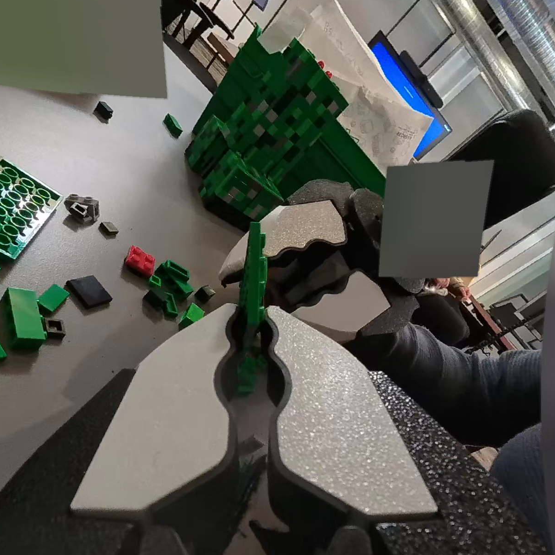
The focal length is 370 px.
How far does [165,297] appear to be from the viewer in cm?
20.6

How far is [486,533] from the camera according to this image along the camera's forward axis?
5.7 cm

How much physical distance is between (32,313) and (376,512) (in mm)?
139

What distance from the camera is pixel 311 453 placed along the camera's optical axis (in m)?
0.069

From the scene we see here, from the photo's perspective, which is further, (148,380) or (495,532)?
(148,380)

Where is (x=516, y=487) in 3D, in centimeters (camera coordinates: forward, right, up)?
(23.9, 15.8, -14.1)

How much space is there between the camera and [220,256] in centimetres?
31.3

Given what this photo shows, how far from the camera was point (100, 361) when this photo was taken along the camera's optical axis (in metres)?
0.153

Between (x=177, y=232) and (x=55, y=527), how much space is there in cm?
24.8

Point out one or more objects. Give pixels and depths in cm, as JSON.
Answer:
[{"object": "red brick", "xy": [140, 260], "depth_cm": 21.2}, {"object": "plate", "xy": [254, 271], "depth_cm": 11.4}, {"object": "built green block structure", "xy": [269, 143], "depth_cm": 37.1}]

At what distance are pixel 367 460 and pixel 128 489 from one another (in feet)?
0.148

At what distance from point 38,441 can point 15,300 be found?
0.055m

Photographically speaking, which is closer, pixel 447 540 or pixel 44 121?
pixel 447 540

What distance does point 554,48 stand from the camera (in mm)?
4424

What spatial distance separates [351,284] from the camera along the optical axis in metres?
0.194

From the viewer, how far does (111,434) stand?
7.0 cm

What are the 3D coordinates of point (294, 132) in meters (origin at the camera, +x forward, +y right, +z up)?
(0.373, 0.013, 0.130)
